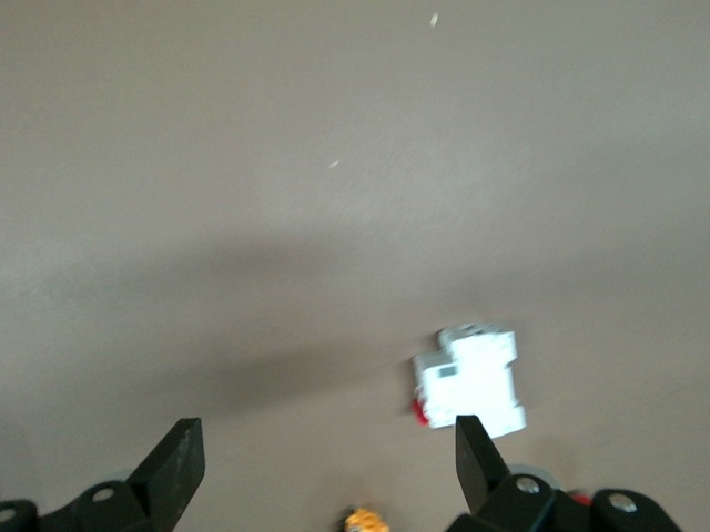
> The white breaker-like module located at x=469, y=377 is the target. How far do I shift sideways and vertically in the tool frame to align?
right: 0.092 m, down: 0.034 m
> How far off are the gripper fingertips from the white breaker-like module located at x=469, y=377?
roughly 0.168 m
